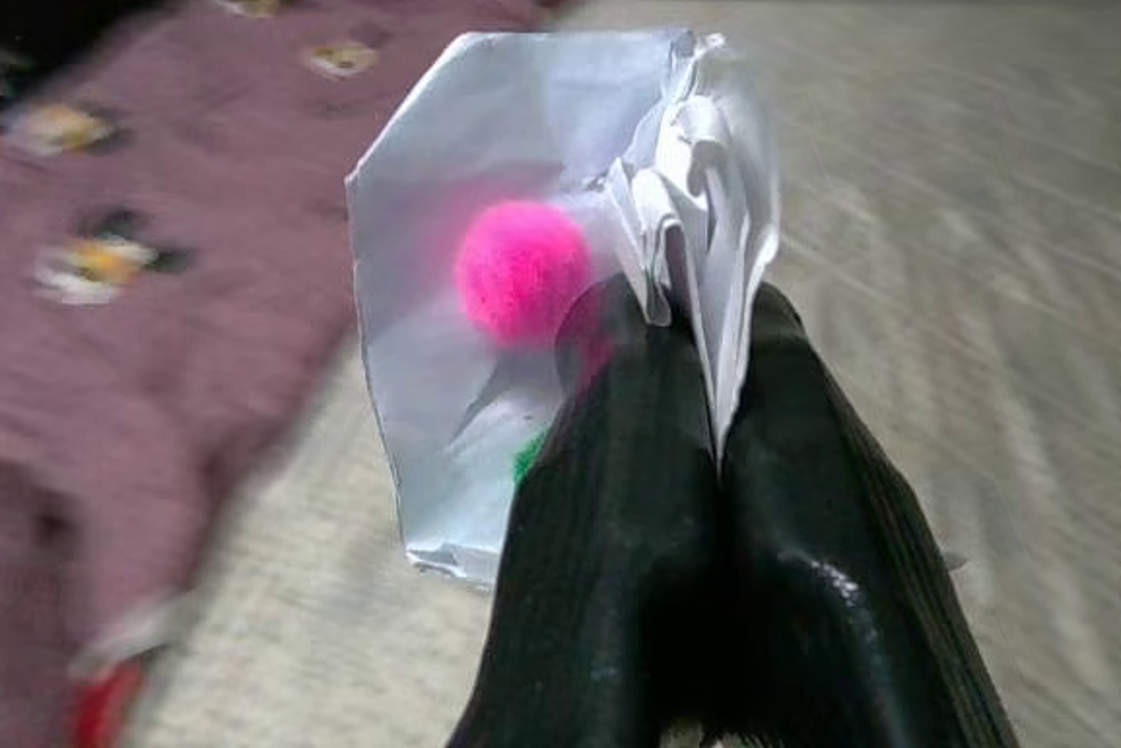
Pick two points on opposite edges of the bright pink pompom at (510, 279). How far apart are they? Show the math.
Actual span ≈ 2.0 cm
Edge pixels: (478, 326), (561, 208)
Span in pixels = sqrt((561 - 478)^2 + (326 - 208)^2) = 144 px
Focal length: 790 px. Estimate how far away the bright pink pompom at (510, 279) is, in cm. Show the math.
Distance = focal length * actual span / span in pixels = 790 * 2.0 / 144 = 11.0 cm
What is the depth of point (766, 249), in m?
0.08
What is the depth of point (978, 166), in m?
0.83
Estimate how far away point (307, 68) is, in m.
1.03
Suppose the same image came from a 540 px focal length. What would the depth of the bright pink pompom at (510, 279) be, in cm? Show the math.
Distance = focal length * actual span / span in pixels = 540 * 2.0 / 144 = 7.5 cm
